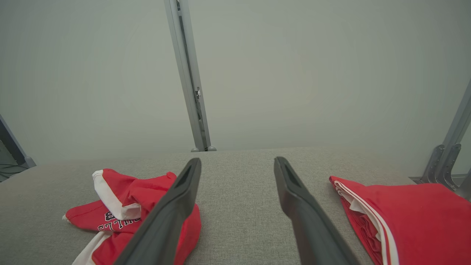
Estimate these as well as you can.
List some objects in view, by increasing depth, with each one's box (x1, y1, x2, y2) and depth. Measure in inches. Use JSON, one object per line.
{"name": "red folded cloth", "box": [329, 176, 471, 265], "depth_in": 8.9}
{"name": "red folded cloth", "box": [63, 169, 201, 265], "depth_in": 10.2}

